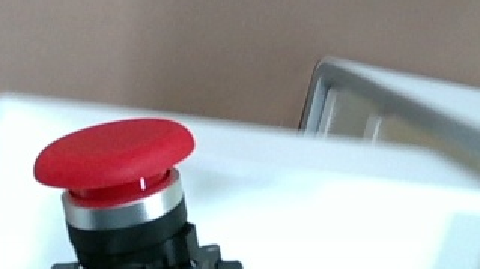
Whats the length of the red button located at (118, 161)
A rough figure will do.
The longest measurement of the red button located at (118, 161) is around 4 cm.
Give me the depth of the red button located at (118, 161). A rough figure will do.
The z-distance from the camera to the red button located at (118, 161) is 14 cm.
